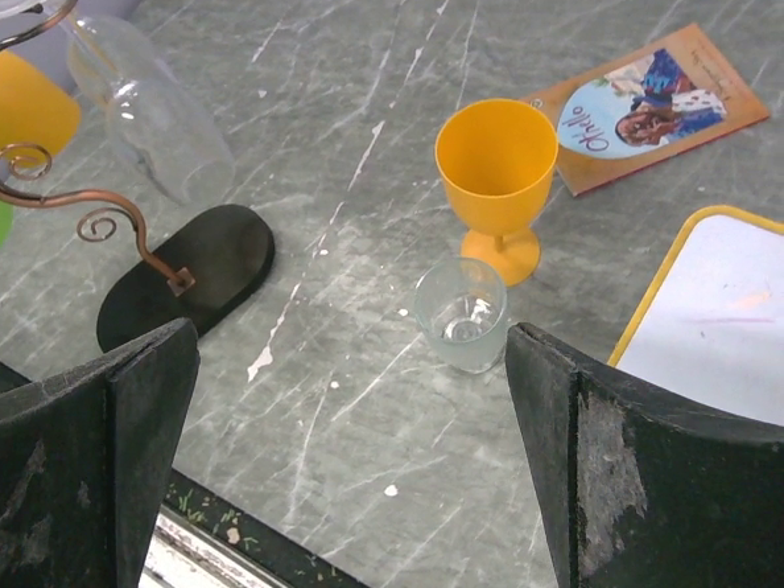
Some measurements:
- Gripper fingertips to the white board at (x=706, y=342), straight line: at most 0.4 metres? Write 1 for yes and 0 for no.
= 1
- To place the white board at (x=706, y=342) at the yellow goblet at (x=498, y=144), which direction across the image would it travel, left or right?
= left
- Which direction on screen, down or up, brings the white board at (x=706, y=342) to the yellow goblet at (x=498, y=144)?
= up
- Assess: does a 0.13 metres forward motion of the gripper take the fingertips past the yellow goblet at (x=498, y=144)? Write 1 for yes and 0 for no.
= 0
